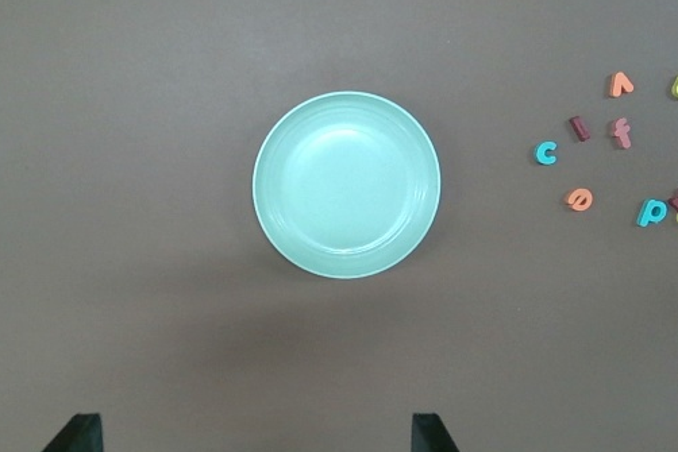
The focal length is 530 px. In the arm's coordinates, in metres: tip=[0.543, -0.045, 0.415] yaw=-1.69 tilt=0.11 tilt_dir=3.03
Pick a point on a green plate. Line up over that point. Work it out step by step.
Green plate: pixel (346, 181)
Going straight down, the gripper lands at: (281, 211)
Gap right in the image ≈ 0.070 m
Gap up in the image ≈ 0.031 m
Image right, in the arm's axes = (cos(yaw), sin(yaw)) = (cos(-1.69), sin(-1.69)) = (-0.119, -0.993)
Image up, in the arm's axes = (-sin(yaw), cos(yaw)) = (0.993, -0.119)
Move = gap right × image right + gap up × image up = 0.070 × (-0.119, -0.993) + 0.031 × (0.993, -0.119) = (0.022, -0.073) m
Goal = tip + move = (0.543, -0.045) + (0.022, -0.073) = (0.565, -0.118) m
Distance to move = √(0.022² + (-0.073)²) = 0.076 m
Lined up to begin with (within 0.02 m)? 0.076 ≥ 0.02, so no
